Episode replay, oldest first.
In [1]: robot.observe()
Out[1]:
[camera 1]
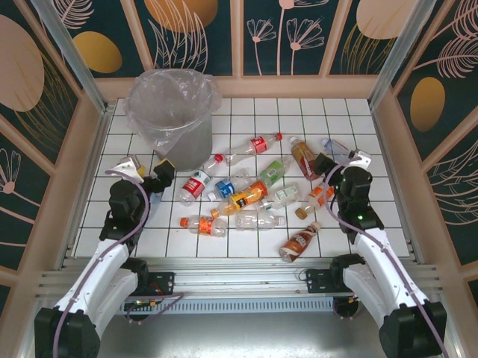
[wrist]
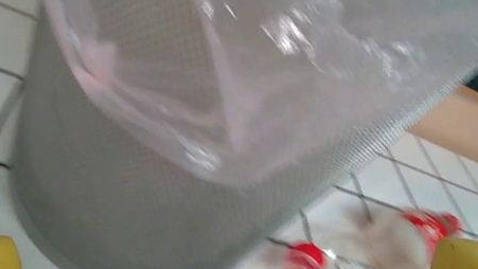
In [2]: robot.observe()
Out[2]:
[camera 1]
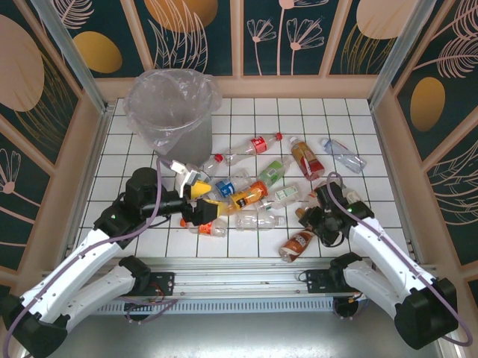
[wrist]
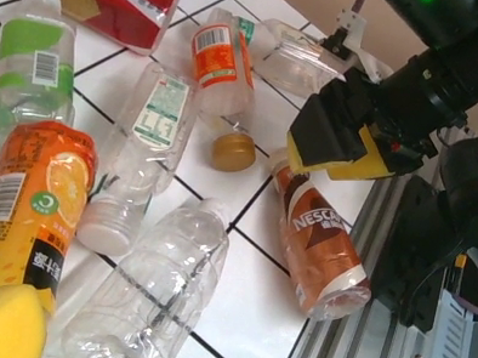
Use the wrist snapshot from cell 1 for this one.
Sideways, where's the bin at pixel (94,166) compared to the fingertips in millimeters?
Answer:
left: 69
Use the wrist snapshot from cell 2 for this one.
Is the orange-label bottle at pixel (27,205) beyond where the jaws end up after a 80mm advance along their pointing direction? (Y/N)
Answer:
Y
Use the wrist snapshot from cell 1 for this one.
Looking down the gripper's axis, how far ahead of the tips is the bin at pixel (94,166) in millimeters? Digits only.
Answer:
117
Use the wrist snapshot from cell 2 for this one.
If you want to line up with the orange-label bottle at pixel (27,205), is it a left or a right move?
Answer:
left
